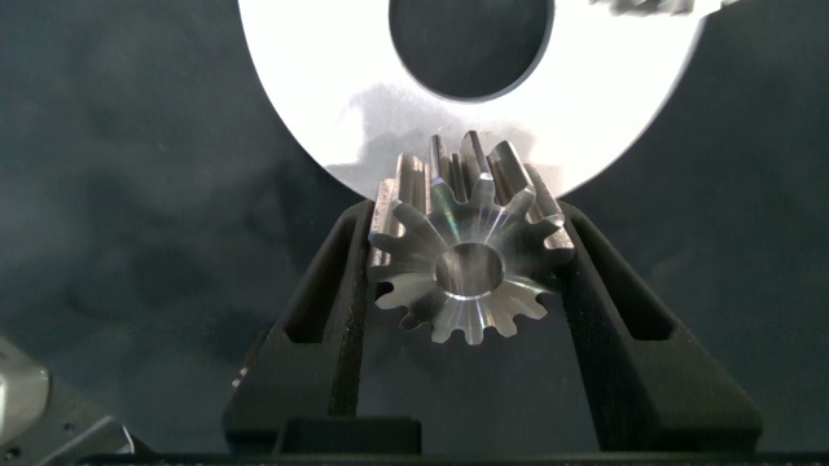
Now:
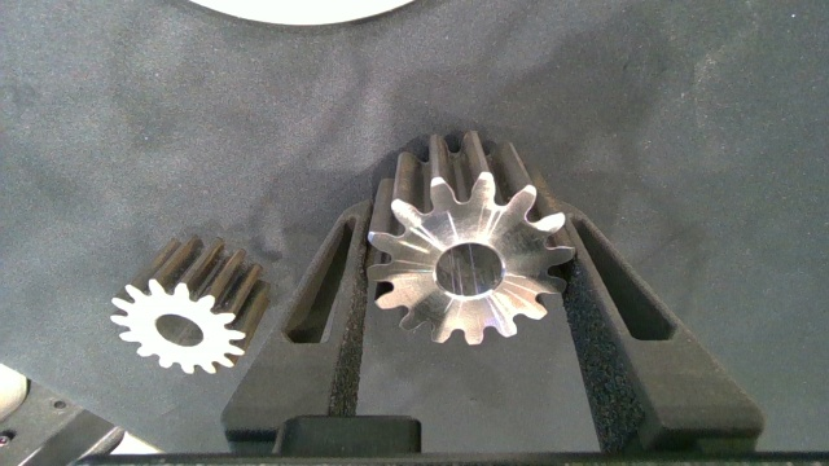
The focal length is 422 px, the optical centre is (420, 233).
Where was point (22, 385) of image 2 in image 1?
[42, 405]
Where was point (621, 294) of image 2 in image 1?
on the gripper
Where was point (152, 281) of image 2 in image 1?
hidden
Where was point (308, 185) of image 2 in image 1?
hidden
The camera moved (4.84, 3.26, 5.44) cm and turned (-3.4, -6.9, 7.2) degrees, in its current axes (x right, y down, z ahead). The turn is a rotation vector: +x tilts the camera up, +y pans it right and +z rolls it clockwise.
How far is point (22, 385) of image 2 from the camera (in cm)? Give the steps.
In image 1: (42, 405)
Lens distortion: small
With the camera's turn undone = (42, 405) rotated by (3.4, 6.9, -7.2) degrees = (152, 401)
Disparity in x = 152 - 22 = 130 px
Pixels from centre = 152 - 420 = -268 px
Depth = (focal length * move right - pixels from centre * move ahead) / disparity = (422 * 4.84 - (-268) * 5.44) / 130 = (2042.48 - (-1457.92)) / 130 = 3500.4 / 130 = 26.9 cm
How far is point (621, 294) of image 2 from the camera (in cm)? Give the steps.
In image 1: it moves with the camera, so can't triangulate
Depth by eye ≈ 8.9 cm
